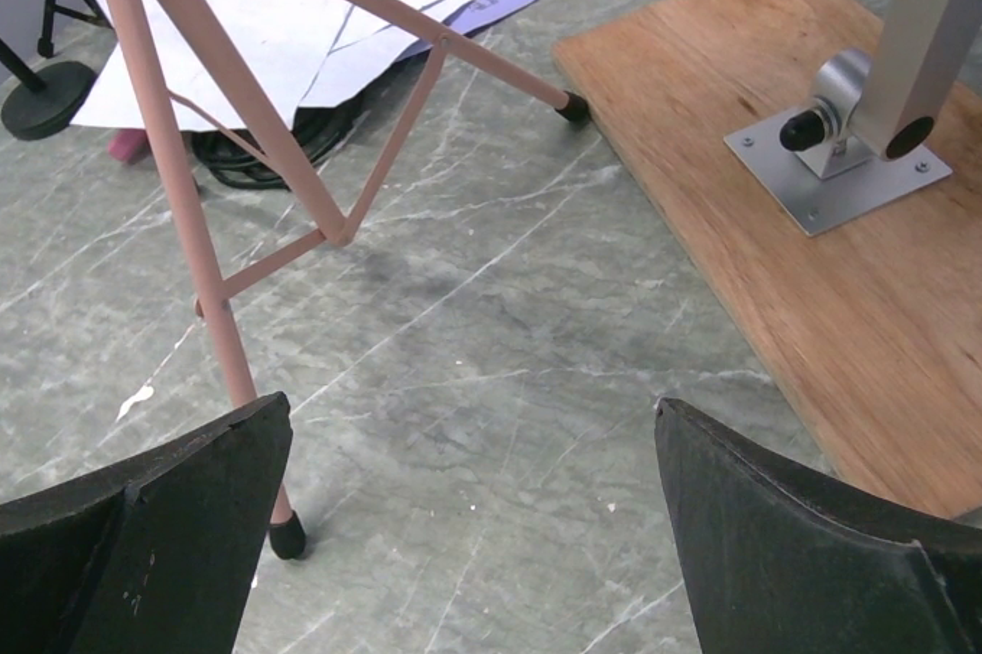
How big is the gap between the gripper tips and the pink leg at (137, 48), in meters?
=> The gap is 0.229 m.
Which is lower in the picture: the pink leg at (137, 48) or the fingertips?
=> In the picture, the fingertips appear lower than the pink leg at (137, 48).
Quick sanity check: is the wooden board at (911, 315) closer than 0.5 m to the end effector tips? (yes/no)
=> yes
